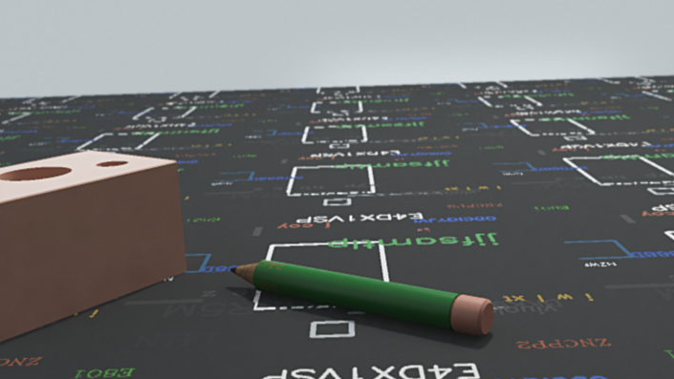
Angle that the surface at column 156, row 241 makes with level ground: 90°
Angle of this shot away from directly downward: 77°
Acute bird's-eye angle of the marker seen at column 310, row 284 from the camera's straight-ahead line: 56°
